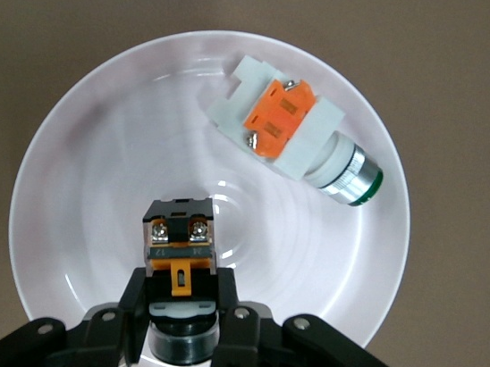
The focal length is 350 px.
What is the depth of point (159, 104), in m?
0.16
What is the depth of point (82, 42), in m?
0.16
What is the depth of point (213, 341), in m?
0.14
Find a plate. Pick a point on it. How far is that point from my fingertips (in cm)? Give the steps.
Where the fingertips would meet: pixel (183, 286), depth ~ 16.4 cm
Plate: pixel (129, 140), depth ~ 16.1 cm
Ahead = object depth - fingertip depth = 16.1 - 16.4 = -0.3 cm
Right of the fingertips ~ -2.5 cm
Down from the fingertips ~ -6.9 cm
Total distance = sqrt(ahead**2 + right**2 + down**2) = sqrt((-0.3)**2 + (-2.5)**2 + (-6.9)**2) = 7.3 cm
